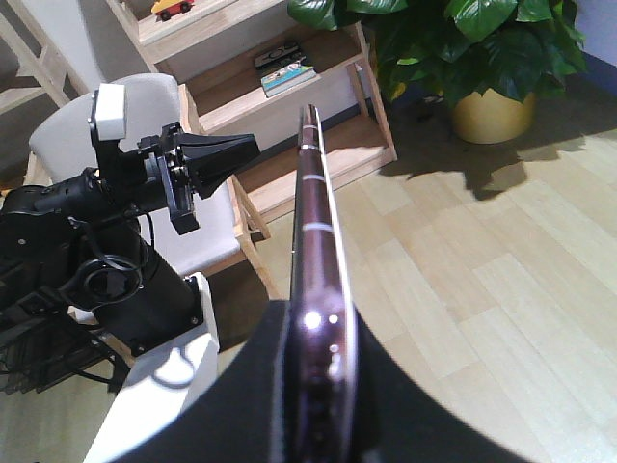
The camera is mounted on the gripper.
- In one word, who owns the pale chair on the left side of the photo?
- Unknown
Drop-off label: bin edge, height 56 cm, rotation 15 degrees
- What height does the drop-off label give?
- The label gives a height of 56 cm.
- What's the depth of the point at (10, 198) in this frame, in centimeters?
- Approx. 43cm.
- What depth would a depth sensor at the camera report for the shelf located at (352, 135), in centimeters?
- Approx. 198cm.
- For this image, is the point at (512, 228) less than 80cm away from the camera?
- Nope.
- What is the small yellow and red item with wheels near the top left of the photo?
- A toy vehicle
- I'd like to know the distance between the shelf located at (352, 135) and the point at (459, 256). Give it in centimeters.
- Approx. 75cm.
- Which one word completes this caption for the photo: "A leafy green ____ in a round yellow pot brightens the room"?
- Plant
